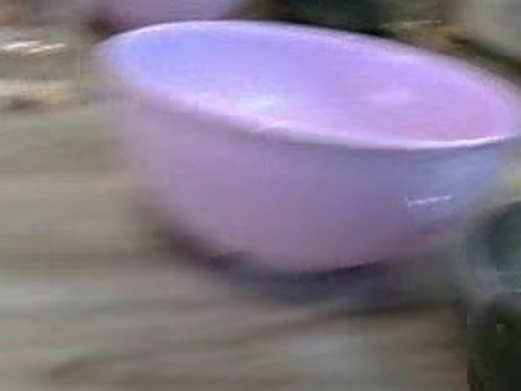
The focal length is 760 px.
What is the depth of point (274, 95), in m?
0.312
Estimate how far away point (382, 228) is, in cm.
22.0
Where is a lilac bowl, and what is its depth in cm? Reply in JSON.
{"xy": [300, 151], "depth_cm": 20.4}
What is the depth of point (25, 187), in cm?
29.5
